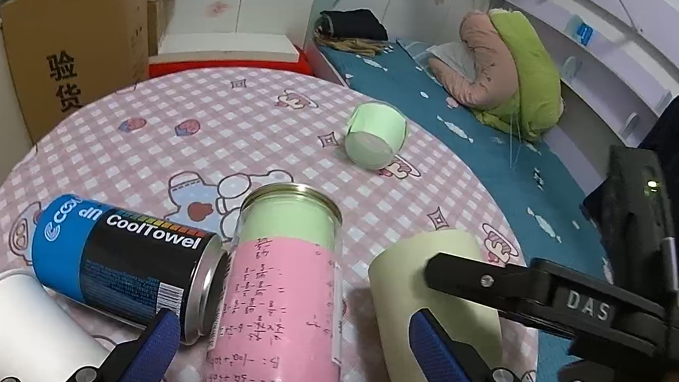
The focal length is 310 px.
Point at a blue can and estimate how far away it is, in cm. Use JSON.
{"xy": [129, 264], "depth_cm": 13.6}
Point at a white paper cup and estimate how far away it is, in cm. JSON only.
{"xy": [53, 342], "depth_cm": 10.9}
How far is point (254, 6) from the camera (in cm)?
129.2
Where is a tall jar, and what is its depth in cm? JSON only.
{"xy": [275, 342], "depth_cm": 12.4}
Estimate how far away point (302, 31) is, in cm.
145.9
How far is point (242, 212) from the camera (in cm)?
19.3
